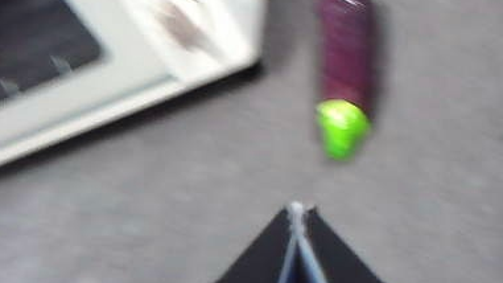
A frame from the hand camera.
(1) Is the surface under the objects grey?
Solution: Yes, it is grey.
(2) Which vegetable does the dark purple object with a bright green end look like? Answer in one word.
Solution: Eggplant
(3) How far does the hand have to reach forward to get level with the eggplant at (345, 62)? Reply in plain English.
Solution: Looks like 24.6 cm.
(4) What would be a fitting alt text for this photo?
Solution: A blurry view of a purple eggplant with a green tip beside a white object with a dark panel on a grey surface, with a gripper tip at the bottom.
